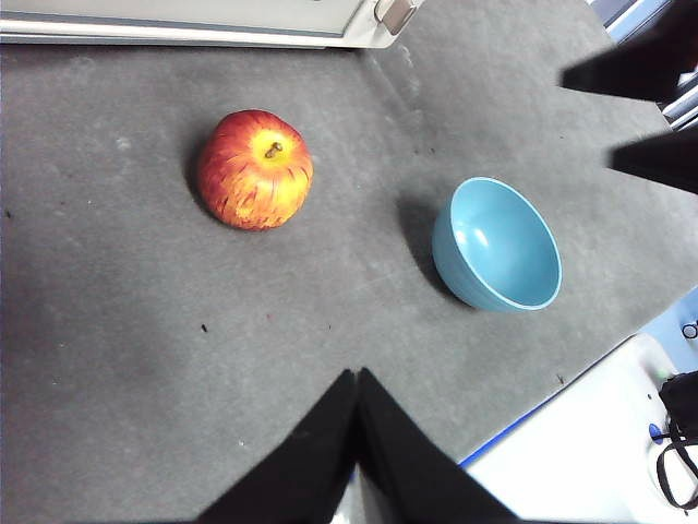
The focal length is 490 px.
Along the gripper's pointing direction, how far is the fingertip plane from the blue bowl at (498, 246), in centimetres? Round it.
34

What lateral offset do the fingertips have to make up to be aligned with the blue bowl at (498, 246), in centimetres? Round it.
right: 13

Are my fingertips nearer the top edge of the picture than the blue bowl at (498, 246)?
no

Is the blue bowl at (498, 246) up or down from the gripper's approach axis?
down

